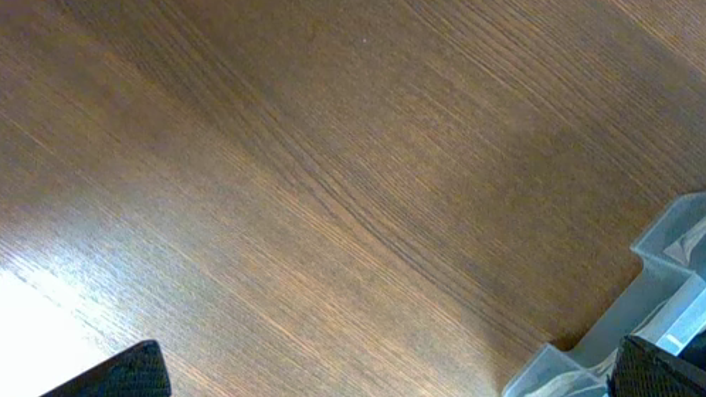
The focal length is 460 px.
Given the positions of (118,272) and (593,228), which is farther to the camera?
(118,272)

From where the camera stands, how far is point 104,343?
0.403m

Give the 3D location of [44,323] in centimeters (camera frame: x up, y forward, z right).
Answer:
(-10.6, 40.7, -25.8)

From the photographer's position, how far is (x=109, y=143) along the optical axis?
39.5cm

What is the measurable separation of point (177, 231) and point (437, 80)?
246 millimetres

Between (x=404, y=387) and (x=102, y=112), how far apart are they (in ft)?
1.105

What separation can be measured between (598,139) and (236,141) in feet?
0.969

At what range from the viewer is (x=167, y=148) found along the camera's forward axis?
39.1 centimetres

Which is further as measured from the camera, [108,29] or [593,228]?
[108,29]

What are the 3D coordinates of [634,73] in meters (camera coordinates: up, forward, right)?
(0.102, 0.352, 0.228)

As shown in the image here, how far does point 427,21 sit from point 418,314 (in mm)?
238

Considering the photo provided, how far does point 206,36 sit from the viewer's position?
0.384 meters

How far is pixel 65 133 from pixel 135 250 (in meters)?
0.111

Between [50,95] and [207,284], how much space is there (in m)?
0.201

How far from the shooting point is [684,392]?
0.223 ft

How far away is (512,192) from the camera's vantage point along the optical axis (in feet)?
1.198

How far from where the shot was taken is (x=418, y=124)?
0.370 metres

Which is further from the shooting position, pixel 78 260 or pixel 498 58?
pixel 78 260

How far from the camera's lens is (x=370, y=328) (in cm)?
38.1

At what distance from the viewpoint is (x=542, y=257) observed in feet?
1.197

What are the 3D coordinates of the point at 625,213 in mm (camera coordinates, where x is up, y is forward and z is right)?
(-12, 357, 223)
